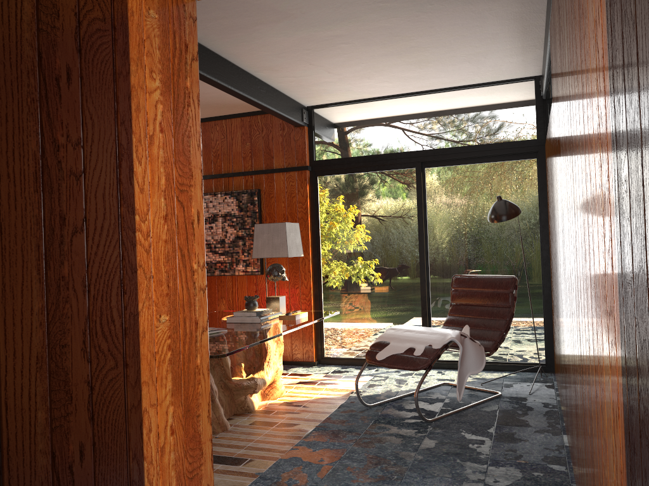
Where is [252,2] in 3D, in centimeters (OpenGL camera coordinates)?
(-41, 138, -322)

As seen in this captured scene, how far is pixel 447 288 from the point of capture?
5205 millimetres

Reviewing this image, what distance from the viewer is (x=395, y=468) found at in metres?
2.90

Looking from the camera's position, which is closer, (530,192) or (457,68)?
(457,68)

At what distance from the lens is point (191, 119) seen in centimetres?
173

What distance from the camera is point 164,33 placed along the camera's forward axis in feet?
5.28

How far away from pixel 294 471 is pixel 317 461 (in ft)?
0.56

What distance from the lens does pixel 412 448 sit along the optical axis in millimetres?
3165

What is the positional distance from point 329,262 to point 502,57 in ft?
7.97

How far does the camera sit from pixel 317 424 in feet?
12.0

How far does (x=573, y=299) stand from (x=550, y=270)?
2754 millimetres

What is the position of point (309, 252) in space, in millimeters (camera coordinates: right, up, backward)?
(-147, -91, -5536)

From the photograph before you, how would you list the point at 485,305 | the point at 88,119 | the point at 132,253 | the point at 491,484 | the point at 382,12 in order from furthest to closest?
the point at 485,305
the point at 382,12
the point at 491,484
the point at 132,253
the point at 88,119

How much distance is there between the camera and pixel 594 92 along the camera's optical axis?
130 cm

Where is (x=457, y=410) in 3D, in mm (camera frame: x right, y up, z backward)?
(903, -1134, -3803)

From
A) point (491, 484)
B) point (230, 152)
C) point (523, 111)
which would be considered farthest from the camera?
point (230, 152)

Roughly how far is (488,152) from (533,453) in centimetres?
279

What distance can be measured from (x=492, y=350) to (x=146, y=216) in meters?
3.22

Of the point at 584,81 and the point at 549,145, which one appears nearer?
the point at 584,81

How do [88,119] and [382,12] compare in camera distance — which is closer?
[88,119]

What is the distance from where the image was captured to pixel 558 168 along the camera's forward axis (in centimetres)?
299

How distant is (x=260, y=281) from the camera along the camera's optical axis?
18.8 ft

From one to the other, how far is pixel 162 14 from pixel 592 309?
147 centimetres
